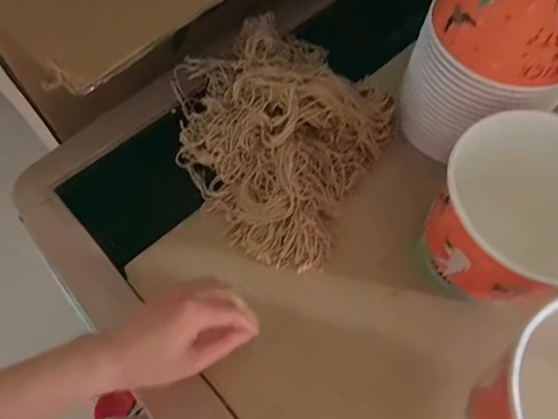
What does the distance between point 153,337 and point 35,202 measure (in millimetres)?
269

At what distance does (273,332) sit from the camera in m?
0.487

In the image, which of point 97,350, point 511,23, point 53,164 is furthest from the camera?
point 53,164

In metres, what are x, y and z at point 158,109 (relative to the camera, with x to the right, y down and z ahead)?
(-0.151, -0.126, 0.547)

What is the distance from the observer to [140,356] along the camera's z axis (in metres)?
0.332

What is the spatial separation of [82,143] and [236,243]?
233 mm

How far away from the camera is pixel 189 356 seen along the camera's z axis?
346 millimetres

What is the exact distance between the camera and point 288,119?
0.461 metres

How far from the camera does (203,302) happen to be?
1.150 feet

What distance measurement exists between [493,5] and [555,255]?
0.255 m

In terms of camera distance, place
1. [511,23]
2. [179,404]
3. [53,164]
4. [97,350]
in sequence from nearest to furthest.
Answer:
[97,350] < [511,23] < [179,404] < [53,164]

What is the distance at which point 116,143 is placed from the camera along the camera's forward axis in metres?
0.539

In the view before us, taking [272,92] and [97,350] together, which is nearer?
[97,350]

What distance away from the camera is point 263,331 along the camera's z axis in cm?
48.7

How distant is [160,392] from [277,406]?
12.4cm

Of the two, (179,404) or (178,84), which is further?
(178,84)

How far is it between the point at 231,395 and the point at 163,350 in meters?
0.160

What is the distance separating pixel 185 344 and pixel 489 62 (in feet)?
1.193

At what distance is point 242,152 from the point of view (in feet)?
1.573

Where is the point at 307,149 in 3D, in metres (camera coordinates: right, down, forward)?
(0.031, -0.065, 0.476)

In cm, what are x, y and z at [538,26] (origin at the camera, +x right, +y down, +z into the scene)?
(21.2, -14.9, 36.0)

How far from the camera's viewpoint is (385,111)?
0.506 metres

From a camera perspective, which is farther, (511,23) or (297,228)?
(297,228)
